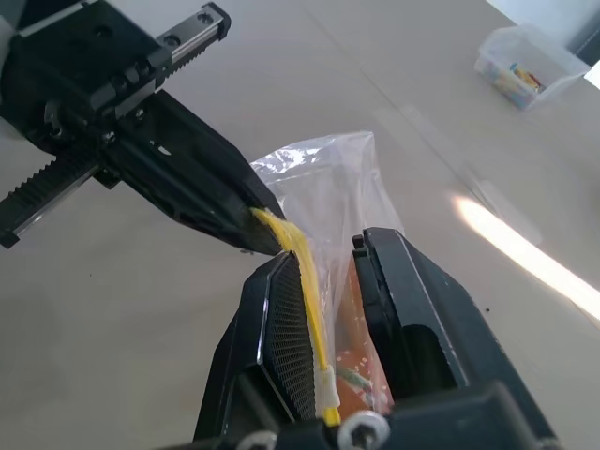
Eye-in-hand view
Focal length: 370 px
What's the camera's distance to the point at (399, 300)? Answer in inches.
Approx. 2.5 inches.
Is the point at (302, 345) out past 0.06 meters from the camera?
Yes.
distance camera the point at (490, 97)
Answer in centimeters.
Approx. 47.7 centimeters.
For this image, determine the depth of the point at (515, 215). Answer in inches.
Approx. 14.2 inches.
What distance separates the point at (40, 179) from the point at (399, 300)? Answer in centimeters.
Approx. 11.9 centimeters.
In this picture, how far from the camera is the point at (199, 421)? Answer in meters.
Approx. 0.062 meters.
